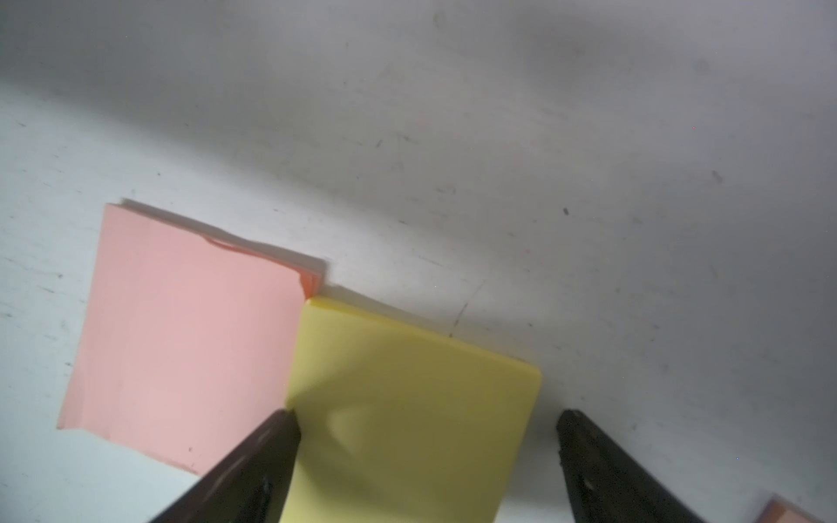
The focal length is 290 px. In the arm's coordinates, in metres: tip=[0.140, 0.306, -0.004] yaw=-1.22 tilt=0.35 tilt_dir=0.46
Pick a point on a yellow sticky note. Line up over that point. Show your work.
Yellow sticky note: at (414, 405)
Going straight down, the gripper lands at: (421, 427)
Gap right in the image ≈ -0.002 m
Gap up in the image ≈ 0.013 m
Image right, in the arm's axes = (cos(yaw), sin(yaw)) = (cos(-1.22), sin(-1.22)) = (0.344, -0.939)
Image up, in the arm's axes = (-sin(yaw), cos(yaw)) = (0.939, 0.344)
Move = gap right · image right + gap up · image up = -0.002 · (0.344, -0.939) + 0.013 · (0.939, 0.344) = (0.012, 0.006) m
Target = tip + move = (0.140, 0.306) + (0.012, 0.006) = (0.152, 0.312) m
Length of the move = √(0.012² + 0.006²) = 0.013 m
Lined up to begin with (within 0.02 m)? 0.013 < 0.02, so yes
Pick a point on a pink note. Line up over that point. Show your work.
Pink note: at (181, 373)
Going straight down, the gripper lands at: (421, 427)
Gap right in the image ≈ -0.073 m
Gap up in the image ≈ 0.019 m
Image right, in the arm's axes = (cos(yaw), sin(yaw)) = (cos(-1.22), sin(-1.22)) = (0.344, -0.939)
Image up, in the arm's axes = (-sin(yaw), cos(yaw)) = (0.939, 0.344)
Move = gap right · image right + gap up · image up = -0.073 · (0.344, -0.939) + 0.019 · (0.939, 0.344) = (-0.007, 0.075) m
Target = tip + move = (0.140, 0.306) + (-0.007, 0.075) = (0.133, 0.381) m
Length of the move = √((-0.007)² + 0.075²) = 0.075 m
Lined up to begin with (within 0.02 m)? 0.075 ≥ 0.02, so no
